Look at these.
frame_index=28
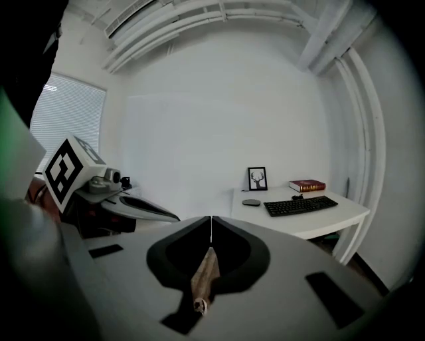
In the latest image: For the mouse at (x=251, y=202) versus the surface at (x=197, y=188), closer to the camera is the mouse at (x=251, y=202).
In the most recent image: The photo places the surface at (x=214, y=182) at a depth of nine hundred twenty-eight millimetres.
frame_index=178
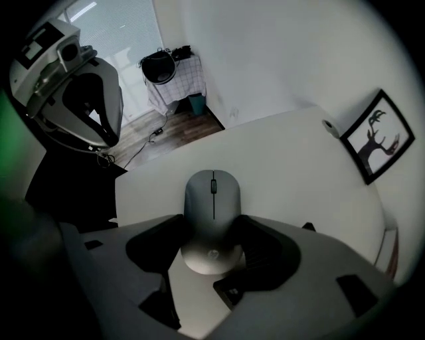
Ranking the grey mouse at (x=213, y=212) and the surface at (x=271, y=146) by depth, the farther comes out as the surface at (x=271, y=146).
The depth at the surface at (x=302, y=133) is one hundred sixty millimetres.
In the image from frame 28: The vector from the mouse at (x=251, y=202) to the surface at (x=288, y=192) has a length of three hundred sixty millimetres.
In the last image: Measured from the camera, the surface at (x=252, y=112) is five hundred sixty-six millimetres away.
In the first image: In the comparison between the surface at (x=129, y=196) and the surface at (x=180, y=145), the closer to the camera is the surface at (x=129, y=196).
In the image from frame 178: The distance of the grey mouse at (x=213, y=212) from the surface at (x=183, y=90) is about one thousand three hundred ninety-eight millimetres.
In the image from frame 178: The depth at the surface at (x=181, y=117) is one thousand four hundred four millimetres.
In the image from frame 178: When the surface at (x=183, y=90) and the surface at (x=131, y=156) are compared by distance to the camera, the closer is the surface at (x=183, y=90).
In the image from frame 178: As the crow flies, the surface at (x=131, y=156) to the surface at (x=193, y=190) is one thousand six hundred twelve millimetres.
